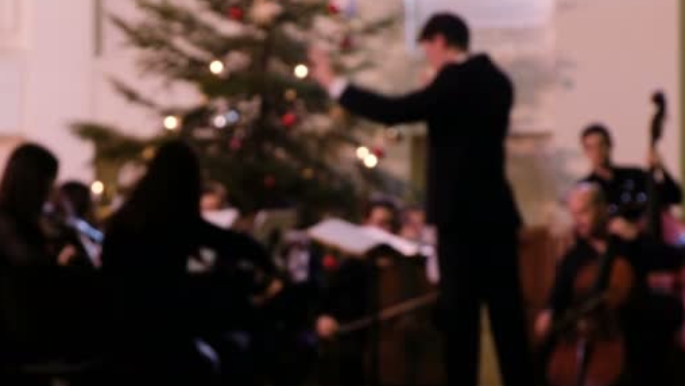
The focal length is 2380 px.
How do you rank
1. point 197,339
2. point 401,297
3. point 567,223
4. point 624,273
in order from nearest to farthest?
1. point 197,339
2. point 624,273
3. point 401,297
4. point 567,223

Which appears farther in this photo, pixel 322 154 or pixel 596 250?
pixel 322 154

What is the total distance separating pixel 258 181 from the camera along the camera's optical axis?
11806 millimetres

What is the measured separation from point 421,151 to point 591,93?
131cm

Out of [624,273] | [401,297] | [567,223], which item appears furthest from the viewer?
[567,223]

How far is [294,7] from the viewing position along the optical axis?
39.7 feet

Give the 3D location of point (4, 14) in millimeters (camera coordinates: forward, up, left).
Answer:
(14854, 1117, 2111)

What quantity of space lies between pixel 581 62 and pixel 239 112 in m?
2.10

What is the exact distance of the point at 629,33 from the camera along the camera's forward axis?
42.4 feet

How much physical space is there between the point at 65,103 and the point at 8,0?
80 cm

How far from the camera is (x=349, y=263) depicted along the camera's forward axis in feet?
32.7

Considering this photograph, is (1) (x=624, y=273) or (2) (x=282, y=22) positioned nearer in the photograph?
(1) (x=624, y=273)

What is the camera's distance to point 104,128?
40.3 ft

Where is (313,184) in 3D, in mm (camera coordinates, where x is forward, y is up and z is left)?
(11924, 44, 145)

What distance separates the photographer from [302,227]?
39.0 ft

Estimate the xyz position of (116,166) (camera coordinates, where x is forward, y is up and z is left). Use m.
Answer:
(12.72, 0.14, 1.21)

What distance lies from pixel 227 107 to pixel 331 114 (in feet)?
1.76

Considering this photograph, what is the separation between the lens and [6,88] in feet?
48.4

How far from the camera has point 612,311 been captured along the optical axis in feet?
29.3

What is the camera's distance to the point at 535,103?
13.3 metres

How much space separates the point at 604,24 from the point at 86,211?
3.44 meters

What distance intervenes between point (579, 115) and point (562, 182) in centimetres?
38

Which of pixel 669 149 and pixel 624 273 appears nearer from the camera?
pixel 624 273
